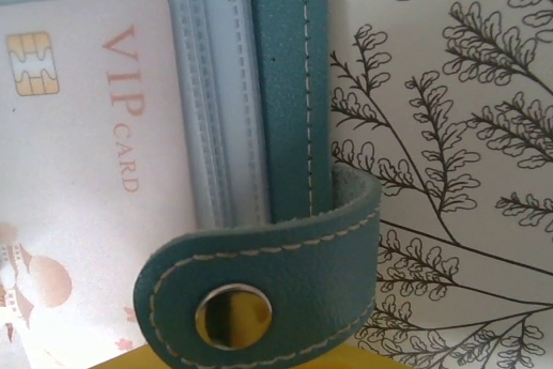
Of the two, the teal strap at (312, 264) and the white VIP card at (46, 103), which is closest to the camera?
the teal strap
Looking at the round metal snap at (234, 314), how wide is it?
1.0 centimetres
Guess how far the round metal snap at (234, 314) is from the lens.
5.8 centimetres
